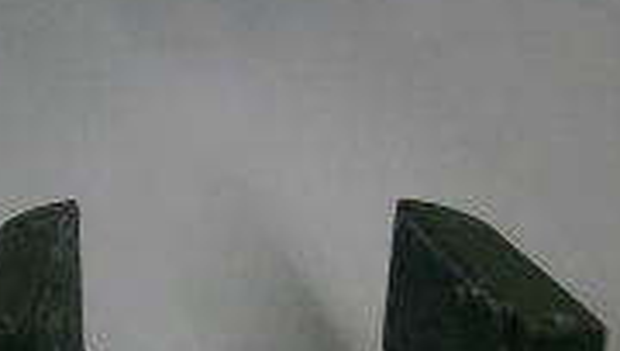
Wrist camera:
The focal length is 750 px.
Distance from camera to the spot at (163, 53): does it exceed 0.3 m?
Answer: no
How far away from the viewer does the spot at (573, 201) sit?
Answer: 0.150 m
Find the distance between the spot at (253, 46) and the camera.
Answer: 0.176 m
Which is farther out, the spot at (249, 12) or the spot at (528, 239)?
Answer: the spot at (249, 12)
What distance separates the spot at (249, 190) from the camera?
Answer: 0.156 m
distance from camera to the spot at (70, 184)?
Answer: 0.160 m
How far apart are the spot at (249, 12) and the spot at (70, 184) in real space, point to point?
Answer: 0.060 m
